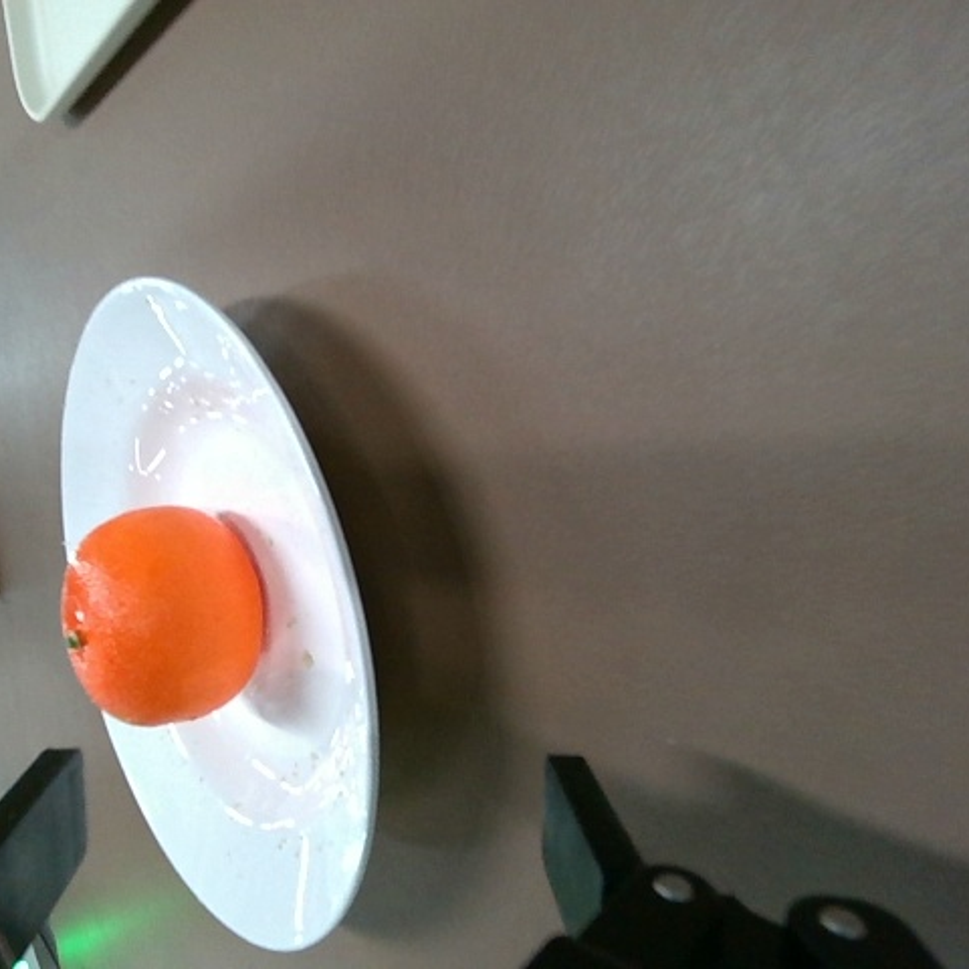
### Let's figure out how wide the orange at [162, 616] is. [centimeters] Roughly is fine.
Best guess: 7 cm.

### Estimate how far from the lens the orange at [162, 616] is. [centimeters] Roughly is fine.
Maybe 24 cm.

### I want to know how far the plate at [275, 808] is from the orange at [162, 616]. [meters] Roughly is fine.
Just about 0.08 m.

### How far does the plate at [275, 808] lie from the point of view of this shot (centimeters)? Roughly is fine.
Its depth is about 26 cm.

